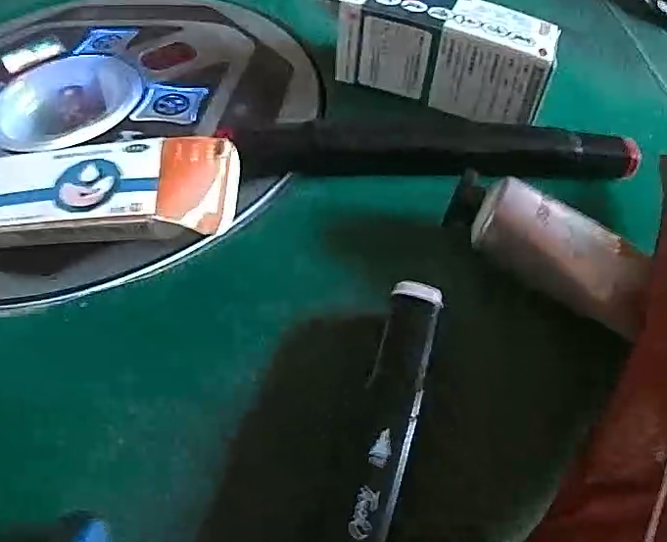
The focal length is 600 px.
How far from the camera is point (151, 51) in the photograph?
0.771 ft

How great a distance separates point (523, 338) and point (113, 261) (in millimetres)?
116

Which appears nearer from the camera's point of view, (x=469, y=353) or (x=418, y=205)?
(x=469, y=353)

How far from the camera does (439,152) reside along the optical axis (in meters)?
0.190

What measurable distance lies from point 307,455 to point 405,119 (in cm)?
11.5

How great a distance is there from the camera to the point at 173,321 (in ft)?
0.498

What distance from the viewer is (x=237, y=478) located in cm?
12.7

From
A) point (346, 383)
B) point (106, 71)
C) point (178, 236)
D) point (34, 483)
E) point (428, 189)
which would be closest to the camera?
point (34, 483)

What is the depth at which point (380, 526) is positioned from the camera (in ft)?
0.361

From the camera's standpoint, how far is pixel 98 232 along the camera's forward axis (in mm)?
153

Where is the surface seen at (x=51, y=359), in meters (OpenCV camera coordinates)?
(-0.072, 0.021, 0.141)

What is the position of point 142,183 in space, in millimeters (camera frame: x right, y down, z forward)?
(-50, -24, 155)

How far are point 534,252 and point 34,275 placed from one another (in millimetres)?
139

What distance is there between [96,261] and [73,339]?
26 millimetres

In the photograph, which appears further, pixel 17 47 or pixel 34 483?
pixel 17 47

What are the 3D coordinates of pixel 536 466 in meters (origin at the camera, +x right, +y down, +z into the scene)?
(0.050, 0.045, 0.135)

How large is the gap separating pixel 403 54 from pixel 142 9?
136 mm

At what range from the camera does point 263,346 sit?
5.88 inches

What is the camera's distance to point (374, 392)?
0.428 ft

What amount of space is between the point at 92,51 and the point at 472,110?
0.158 meters

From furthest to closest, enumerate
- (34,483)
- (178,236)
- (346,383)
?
(178,236) > (346,383) > (34,483)

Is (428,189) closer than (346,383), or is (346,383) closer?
(346,383)

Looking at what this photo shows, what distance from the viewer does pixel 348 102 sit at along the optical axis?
8.62 inches
